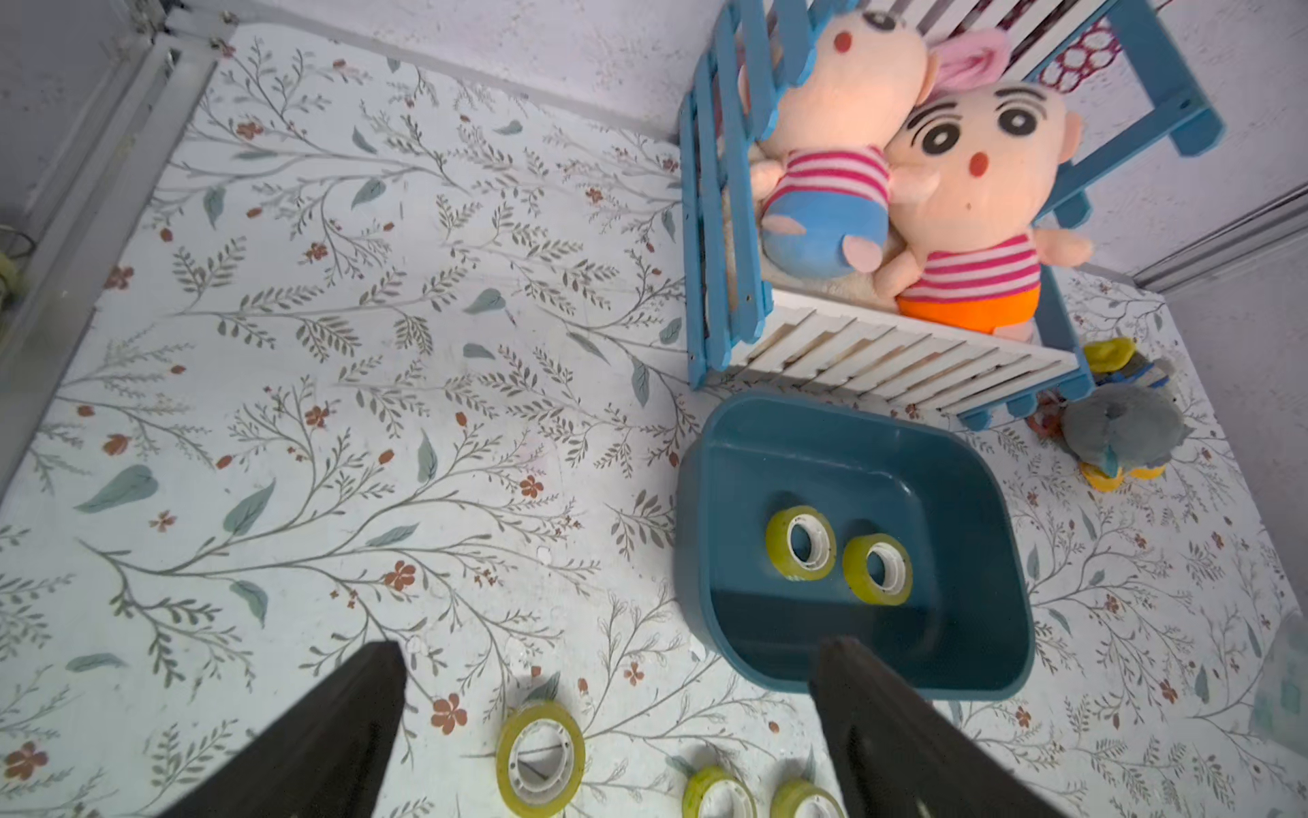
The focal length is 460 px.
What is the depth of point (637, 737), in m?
0.277
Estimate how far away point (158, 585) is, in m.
0.236
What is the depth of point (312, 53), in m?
0.366
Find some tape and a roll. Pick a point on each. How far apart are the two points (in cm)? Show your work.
Tape: pixel (797, 518), depth ≈ 33.8 cm
Roll: pixel (888, 592), depth ≈ 34.2 cm
Offset in the image plane ≈ 8.7 cm
Depth offset = 34.2 - 33.8 = 0.4 cm
Total distance = √(offset in the image plane² + depth offset²) = √(8.7² + 0.4²) = 8.7 cm
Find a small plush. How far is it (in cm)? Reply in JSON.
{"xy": [992, 131], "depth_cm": 30.5}
